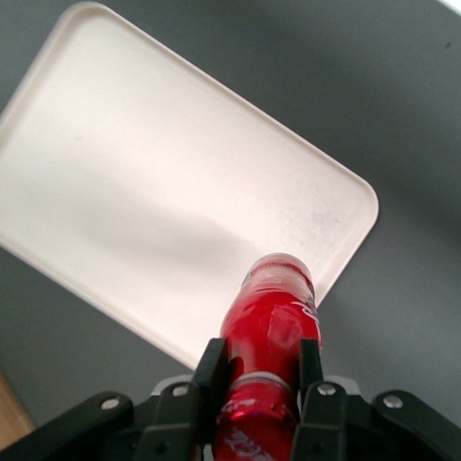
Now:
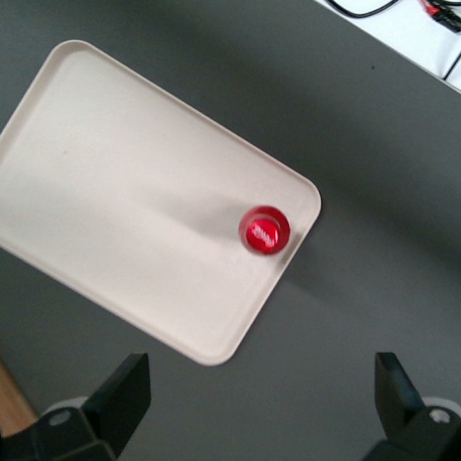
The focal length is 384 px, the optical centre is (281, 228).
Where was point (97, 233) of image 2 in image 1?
[113, 235]
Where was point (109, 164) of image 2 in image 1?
[129, 153]
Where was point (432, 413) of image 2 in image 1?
on the gripper
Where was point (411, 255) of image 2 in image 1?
out of view
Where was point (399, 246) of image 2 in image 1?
out of view
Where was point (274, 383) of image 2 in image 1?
hidden
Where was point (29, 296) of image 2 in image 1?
[34, 303]
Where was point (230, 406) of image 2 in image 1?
hidden
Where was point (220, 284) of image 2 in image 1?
hidden
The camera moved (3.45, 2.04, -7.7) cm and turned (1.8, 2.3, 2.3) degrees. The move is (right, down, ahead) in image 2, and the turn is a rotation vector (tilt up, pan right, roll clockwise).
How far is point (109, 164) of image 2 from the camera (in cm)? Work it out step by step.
Match in image 1: (129, 153)
Lens distortion: small
With the camera's turn undone = (129, 153) rotated by (-1.8, -2.3, -2.3) degrees = (109, 171)
Disparity in y = 171 - 164 = 7 px, too small to triangulate
Depth ≈ 47.5 cm
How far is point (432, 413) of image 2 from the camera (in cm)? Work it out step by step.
Match in image 1: it moves with the camera, so can't triangulate
Depth ≈ 9.5 cm
